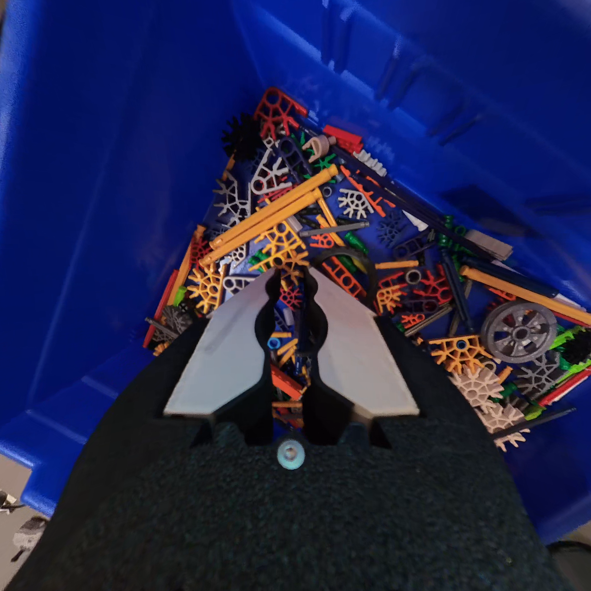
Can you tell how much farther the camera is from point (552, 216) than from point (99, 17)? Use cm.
about 3 cm
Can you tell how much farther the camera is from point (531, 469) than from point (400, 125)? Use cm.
about 6 cm
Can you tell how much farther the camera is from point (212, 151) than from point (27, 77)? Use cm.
about 7 cm
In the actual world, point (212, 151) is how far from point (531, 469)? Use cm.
about 27 cm
